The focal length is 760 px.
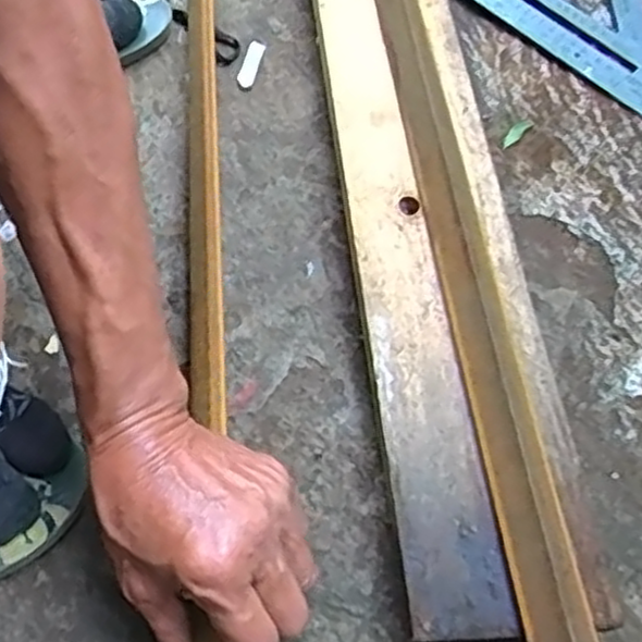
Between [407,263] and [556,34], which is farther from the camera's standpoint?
[556,34]

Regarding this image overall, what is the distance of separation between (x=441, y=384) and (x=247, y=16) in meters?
0.36

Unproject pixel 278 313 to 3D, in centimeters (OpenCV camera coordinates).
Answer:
(-2.9, -0.5, 50.2)

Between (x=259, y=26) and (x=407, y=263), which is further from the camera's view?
(x=259, y=26)

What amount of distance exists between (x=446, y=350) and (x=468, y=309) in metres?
0.03

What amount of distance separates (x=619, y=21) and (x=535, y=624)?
1.569ft

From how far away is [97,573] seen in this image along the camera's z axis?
0.43 m

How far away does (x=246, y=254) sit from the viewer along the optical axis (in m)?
0.52

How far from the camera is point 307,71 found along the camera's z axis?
23.36 inches

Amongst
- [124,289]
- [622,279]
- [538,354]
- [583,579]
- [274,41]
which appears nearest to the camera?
[124,289]

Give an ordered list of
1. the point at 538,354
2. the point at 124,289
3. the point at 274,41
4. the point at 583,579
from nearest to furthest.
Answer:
the point at 124,289 → the point at 583,579 → the point at 538,354 → the point at 274,41

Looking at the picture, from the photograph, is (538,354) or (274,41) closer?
(538,354)

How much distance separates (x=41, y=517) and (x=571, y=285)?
0.36m

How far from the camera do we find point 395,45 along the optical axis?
0.55 m

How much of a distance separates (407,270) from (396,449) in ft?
0.37

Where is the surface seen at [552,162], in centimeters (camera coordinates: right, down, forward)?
(17.1, -11.9, 57.5)

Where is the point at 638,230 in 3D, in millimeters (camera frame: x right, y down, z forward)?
(221, -65, 552)

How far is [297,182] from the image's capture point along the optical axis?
550 mm

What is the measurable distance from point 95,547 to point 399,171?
0.987 feet

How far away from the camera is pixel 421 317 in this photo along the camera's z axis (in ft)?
1.54

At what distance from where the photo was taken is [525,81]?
0.61 m

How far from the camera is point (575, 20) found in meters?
0.63

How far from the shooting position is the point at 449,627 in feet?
1.32
